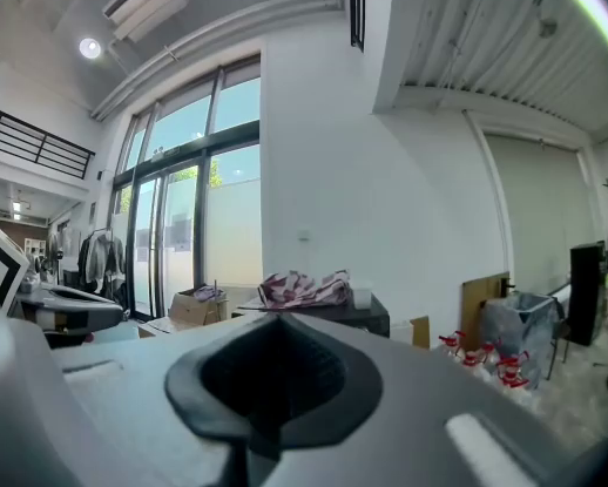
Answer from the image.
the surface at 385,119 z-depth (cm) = 137.7
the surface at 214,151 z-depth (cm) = 194.6
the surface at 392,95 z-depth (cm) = 121.2
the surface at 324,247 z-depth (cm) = 141.5
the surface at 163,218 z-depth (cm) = 204.9
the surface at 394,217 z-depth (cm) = 133.3
